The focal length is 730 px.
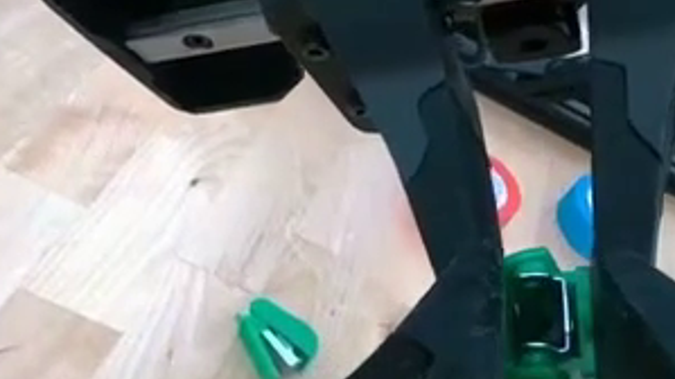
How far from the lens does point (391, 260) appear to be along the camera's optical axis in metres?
0.423

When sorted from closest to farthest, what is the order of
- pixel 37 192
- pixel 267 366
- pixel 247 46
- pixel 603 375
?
pixel 603 375, pixel 247 46, pixel 267 366, pixel 37 192

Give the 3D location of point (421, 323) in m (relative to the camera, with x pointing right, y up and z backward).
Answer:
(0.009, -0.014, -0.078)

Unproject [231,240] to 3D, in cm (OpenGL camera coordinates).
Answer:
(-5.3, -2.6, -39.9)

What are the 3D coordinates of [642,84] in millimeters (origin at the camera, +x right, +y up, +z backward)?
(49, 17, -111)

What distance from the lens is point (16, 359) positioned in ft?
1.092

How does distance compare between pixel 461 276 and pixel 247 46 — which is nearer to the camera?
pixel 461 276

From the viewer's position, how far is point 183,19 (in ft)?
0.540

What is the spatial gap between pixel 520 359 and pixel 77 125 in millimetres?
357

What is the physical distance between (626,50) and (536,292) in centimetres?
4.3

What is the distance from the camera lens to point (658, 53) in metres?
0.111

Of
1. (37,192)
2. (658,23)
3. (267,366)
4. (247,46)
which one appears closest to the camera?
(658,23)

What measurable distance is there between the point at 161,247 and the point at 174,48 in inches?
8.93

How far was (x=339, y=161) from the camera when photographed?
0.458m

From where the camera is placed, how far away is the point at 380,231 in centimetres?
43.3

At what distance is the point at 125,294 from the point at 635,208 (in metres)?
0.296

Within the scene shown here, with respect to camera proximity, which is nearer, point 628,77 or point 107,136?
point 628,77

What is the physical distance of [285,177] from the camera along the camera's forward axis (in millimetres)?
437

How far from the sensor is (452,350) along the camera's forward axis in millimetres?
72

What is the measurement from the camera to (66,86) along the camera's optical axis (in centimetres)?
42.9

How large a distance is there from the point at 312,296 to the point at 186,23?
0.246 m

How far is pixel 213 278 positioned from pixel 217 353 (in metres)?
0.039

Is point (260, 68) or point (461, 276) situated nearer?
point (461, 276)
